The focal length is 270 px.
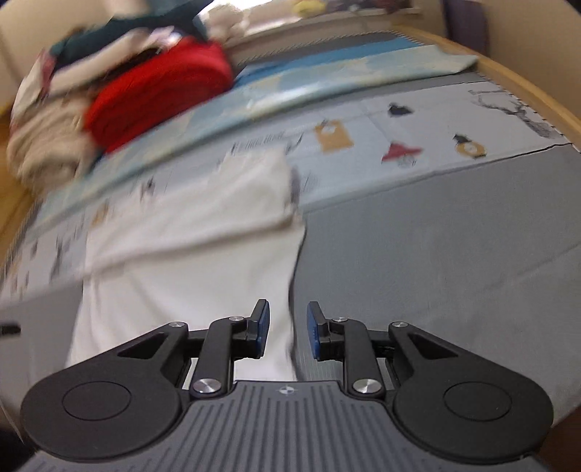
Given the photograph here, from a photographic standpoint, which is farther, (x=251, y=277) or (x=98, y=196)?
(x=98, y=196)

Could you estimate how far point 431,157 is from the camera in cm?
39.8

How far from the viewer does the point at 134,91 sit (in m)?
0.700

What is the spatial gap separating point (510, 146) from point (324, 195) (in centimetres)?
38.1

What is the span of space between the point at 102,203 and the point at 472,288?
877 mm

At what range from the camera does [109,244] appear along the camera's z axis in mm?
475

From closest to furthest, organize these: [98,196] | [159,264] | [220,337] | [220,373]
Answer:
[220,373], [220,337], [159,264], [98,196]

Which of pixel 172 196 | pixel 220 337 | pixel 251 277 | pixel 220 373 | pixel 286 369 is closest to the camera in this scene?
pixel 220 373

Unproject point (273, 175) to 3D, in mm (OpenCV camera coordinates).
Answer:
(-24, -109, 413)

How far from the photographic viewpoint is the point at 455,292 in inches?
10.23

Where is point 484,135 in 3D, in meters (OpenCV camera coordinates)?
(0.379, -0.213, 0.393)

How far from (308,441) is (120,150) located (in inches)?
44.34

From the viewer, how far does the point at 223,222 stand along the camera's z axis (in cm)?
41.2

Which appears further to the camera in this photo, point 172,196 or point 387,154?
point 172,196

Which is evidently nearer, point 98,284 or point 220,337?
point 220,337

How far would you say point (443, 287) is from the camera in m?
0.269

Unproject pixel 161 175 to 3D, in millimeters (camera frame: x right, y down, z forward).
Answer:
(-328, -180, 632)

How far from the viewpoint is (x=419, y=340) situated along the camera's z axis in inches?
3.06

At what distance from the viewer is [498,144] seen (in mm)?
370

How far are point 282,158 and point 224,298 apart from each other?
0.804ft

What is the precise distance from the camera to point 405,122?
475 millimetres

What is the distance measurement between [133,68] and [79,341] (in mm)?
928

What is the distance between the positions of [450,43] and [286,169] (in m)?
0.902
